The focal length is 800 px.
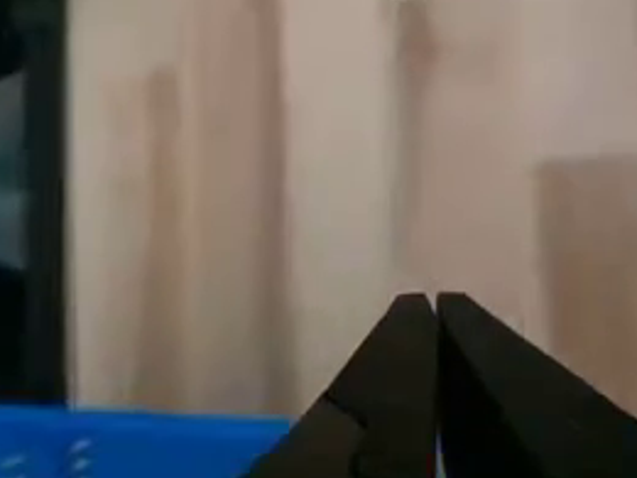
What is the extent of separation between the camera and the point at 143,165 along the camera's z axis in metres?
0.313

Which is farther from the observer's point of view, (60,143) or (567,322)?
(60,143)

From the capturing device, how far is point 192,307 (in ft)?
0.991

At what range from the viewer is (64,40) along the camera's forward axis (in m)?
0.327

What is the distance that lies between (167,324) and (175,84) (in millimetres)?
92

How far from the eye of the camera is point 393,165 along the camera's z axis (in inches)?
10.90

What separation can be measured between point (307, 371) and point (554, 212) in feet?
0.333

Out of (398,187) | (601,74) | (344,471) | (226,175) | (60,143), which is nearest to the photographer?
(344,471)

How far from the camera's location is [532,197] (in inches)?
10.22

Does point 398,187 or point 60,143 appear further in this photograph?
point 60,143

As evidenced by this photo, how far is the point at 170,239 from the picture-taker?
0.307 metres

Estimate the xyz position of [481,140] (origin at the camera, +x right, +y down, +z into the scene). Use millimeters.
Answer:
(55, -33, 267)

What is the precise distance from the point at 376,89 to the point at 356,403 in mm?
218

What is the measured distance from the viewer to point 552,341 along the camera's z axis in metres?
0.255

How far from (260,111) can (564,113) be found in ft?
0.360

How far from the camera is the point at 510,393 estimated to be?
75mm

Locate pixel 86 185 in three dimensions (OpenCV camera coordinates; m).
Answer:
(-0.091, -0.022, 0.321)

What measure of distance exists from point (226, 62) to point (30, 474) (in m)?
0.158

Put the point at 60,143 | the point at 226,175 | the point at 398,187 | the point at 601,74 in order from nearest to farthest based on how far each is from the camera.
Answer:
1. the point at 601,74
2. the point at 398,187
3. the point at 226,175
4. the point at 60,143

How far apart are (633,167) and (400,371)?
19.5cm

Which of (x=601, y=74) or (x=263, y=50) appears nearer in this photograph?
(x=601, y=74)

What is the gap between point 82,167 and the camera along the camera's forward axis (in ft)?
1.058

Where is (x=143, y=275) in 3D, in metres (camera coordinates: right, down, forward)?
(-0.066, 0.014, 0.310)
